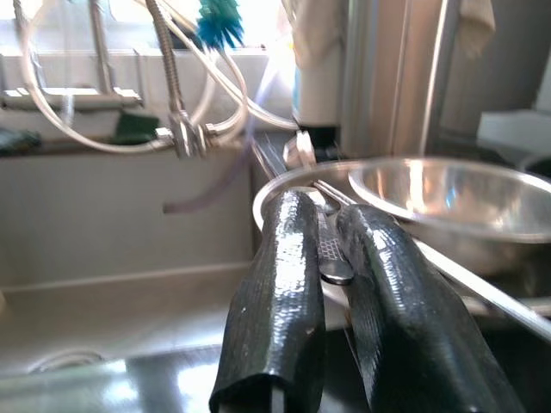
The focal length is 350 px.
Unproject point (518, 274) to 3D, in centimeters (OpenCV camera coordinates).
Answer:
(11.8, 3.7, 16.8)

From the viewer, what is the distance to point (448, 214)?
0.775 feet

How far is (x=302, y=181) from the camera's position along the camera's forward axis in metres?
0.25

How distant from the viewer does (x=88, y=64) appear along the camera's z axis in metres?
0.52

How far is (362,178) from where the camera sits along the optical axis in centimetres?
22.0

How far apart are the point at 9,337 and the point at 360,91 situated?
56.4 cm

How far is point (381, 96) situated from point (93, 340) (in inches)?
19.12

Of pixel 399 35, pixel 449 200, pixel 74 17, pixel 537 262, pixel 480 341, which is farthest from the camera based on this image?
pixel 74 17

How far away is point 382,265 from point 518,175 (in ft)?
0.69

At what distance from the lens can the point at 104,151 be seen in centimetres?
51.0

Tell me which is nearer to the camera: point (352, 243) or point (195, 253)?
point (352, 243)

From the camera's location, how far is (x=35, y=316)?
1.684 feet

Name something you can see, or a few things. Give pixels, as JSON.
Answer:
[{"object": "steel spoon", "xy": [334, 259]}]

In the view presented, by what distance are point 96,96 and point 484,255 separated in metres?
0.52

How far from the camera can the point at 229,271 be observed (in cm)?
60.7

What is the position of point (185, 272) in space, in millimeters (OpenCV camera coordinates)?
(-159, 129, 605)

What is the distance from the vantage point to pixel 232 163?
0.55m

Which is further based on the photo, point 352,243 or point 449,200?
point 449,200
